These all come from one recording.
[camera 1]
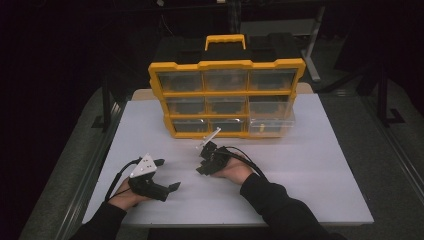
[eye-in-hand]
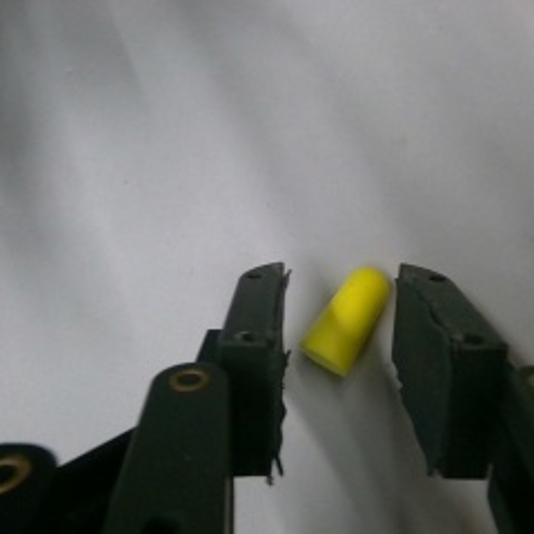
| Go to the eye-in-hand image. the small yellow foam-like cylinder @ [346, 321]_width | 0.4 inches |
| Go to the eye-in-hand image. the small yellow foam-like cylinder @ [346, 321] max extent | 1.0 inches |
